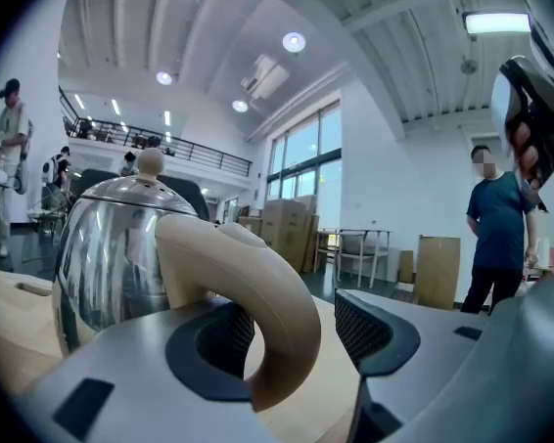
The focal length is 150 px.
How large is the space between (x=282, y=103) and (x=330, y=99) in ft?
6.40

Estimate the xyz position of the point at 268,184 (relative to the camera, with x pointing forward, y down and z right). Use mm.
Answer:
(5910, -1512, -349)

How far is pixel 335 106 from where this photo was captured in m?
3.53

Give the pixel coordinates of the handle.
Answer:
[257, 300]

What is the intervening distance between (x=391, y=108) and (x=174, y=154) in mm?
6816

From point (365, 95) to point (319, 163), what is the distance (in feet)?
6.92

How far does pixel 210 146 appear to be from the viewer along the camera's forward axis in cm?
547.0

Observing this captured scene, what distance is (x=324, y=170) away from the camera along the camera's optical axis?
3.75m

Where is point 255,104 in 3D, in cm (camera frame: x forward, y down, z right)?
(462.0, -433.9, -86.8)

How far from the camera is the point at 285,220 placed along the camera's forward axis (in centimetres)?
208.5

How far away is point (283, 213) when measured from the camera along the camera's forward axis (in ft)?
6.74

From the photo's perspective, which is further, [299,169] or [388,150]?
[299,169]

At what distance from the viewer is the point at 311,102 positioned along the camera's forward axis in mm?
3783

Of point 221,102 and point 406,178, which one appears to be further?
point 221,102

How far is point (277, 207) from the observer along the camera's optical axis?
2.13 metres

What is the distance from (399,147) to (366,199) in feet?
3.78

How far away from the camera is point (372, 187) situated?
2.37 meters

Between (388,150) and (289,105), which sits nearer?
(388,150)
